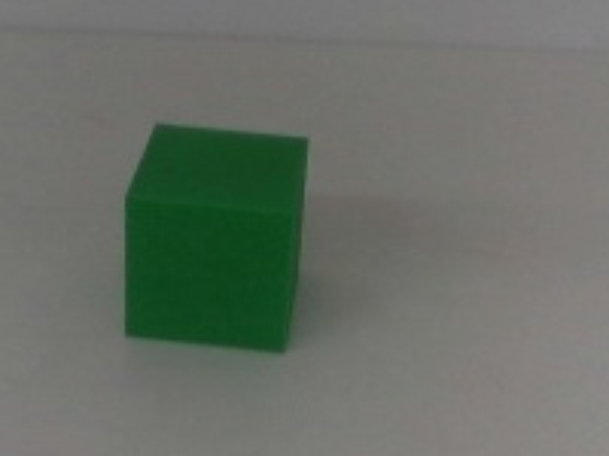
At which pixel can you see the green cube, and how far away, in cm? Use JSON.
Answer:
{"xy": [220, 238], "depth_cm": 41.2}

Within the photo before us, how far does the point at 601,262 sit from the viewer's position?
49.7 centimetres

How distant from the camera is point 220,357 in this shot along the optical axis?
1.399 ft

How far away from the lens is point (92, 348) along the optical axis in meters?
0.424

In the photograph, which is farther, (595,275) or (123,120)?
(123,120)

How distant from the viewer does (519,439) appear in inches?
16.01

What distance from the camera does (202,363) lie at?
422 millimetres

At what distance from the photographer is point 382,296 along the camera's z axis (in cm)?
46.5

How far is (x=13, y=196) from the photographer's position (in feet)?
1.638

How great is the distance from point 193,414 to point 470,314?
10.8 cm

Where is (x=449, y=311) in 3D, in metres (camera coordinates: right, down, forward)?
(0.047, 0.028, 0.460)

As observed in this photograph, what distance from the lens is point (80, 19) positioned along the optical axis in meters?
0.636

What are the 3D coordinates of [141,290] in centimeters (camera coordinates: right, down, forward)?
(-5.0, 1.9, 42.4)

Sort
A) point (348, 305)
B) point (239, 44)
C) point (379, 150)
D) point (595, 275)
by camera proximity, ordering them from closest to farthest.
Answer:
1. point (348, 305)
2. point (595, 275)
3. point (379, 150)
4. point (239, 44)

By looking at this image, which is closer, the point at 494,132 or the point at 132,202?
the point at 132,202

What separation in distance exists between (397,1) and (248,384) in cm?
27.7

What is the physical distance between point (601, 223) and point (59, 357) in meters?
0.217

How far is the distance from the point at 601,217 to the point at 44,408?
0.767 ft
